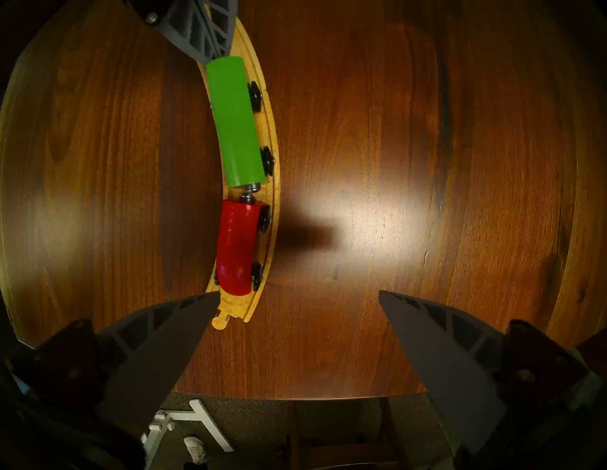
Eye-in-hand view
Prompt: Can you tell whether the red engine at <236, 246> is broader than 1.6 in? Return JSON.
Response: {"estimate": false}

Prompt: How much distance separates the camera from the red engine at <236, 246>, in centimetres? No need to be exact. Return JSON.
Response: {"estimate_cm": 13}

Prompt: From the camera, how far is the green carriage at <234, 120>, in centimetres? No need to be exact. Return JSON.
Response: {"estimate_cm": 12}

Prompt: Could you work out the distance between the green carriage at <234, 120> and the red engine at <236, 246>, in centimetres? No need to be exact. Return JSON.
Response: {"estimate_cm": 7}

